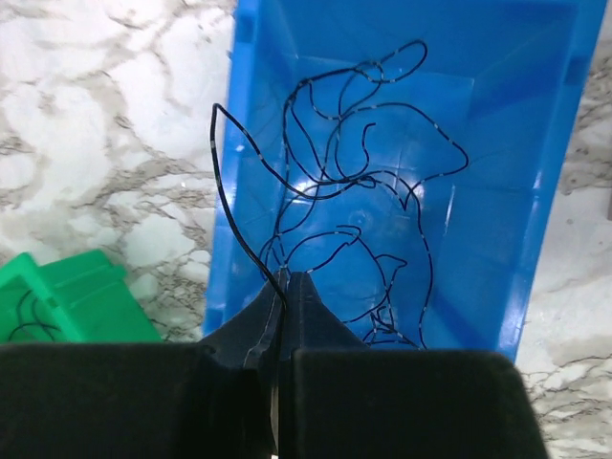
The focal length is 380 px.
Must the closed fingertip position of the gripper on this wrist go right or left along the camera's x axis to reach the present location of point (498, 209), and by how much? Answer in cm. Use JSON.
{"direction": "right", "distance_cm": 10.5}

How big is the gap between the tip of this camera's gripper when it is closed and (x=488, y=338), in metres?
0.104

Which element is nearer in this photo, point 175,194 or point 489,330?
point 489,330

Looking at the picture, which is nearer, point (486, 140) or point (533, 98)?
point (533, 98)

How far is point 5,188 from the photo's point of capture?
0.299 m

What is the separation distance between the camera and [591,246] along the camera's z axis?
27.2 centimetres

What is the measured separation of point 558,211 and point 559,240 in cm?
2.1

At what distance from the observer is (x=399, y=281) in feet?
0.923

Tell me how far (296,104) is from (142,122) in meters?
0.120

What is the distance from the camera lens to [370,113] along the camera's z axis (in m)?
0.264

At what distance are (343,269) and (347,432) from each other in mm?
254

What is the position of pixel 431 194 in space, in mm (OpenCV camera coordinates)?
(88, -28, 268)

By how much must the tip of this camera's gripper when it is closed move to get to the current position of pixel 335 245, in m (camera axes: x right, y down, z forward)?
(0.026, -0.010, 0.130)

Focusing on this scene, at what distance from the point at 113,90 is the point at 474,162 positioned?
26.5 cm

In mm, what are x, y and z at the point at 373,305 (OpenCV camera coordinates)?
(50, 55, 287)

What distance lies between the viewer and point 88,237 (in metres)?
0.301

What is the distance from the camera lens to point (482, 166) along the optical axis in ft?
0.735

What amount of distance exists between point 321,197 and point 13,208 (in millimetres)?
251

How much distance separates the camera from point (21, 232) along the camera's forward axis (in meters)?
0.304

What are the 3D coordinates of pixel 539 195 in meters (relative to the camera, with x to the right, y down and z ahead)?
(0.101, -0.017, 0.162)

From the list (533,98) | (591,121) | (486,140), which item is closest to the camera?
(533,98)

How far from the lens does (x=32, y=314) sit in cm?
30.3

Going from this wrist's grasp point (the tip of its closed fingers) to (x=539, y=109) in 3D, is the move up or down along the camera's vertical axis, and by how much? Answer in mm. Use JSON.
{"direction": "up", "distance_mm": 75}

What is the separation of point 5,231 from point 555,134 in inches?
15.24

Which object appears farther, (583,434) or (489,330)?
(583,434)

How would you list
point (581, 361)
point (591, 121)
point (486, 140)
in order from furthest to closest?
point (581, 361) > point (591, 121) > point (486, 140)

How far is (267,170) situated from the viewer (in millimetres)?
226
